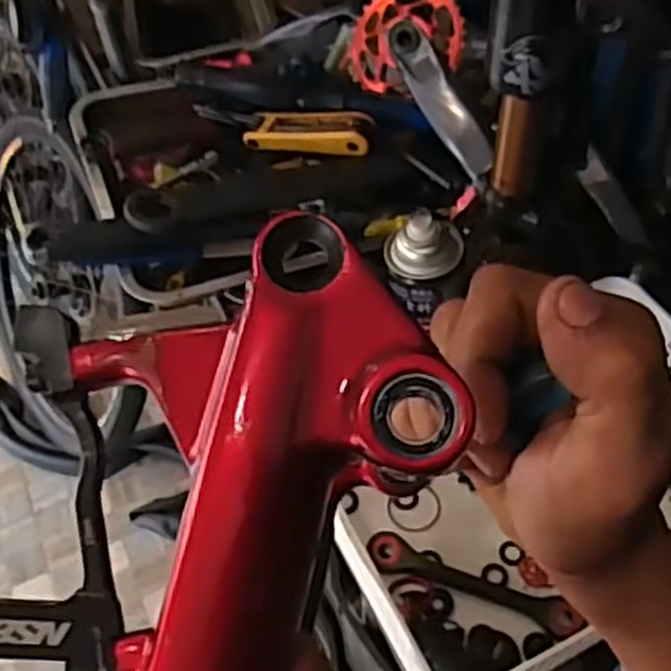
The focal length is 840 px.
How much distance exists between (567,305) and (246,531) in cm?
10.2

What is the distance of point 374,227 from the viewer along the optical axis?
2.555ft

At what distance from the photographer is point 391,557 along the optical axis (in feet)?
2.043

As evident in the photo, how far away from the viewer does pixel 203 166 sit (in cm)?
82.8

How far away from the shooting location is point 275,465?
0.212 metres

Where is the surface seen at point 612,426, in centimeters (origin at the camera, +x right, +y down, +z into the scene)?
(7.3, 2.4, 21.5)

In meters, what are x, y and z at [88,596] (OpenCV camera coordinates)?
(-0.060, 0.064, 0.214)

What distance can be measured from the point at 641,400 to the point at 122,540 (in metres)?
1.580

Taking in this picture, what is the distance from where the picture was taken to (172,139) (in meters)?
0.874

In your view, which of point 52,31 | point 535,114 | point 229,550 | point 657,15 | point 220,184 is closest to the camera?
point 229,550

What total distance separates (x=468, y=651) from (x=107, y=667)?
422 mm

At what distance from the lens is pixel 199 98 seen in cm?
85.1

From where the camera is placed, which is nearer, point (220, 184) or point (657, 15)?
point (657, 15)

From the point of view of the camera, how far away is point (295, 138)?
32.96 inches

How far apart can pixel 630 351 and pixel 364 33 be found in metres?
0.717

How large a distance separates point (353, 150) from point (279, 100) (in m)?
0.099

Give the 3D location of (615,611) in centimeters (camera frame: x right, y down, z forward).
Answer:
(9.3, 9.2, 27.1)

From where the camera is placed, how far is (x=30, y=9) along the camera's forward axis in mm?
1171

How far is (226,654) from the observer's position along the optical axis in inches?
8.02

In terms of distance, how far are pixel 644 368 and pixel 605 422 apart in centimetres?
1.8

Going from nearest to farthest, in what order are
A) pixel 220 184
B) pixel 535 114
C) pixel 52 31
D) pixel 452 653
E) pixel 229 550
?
pixel 229 550 < pixel 535 114 < pixel 452 653 < pixel 220 184 < pixel 52 31

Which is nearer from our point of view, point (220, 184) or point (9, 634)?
point (9, 634)

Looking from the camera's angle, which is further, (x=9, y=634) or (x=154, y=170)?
(x=154, y=170)
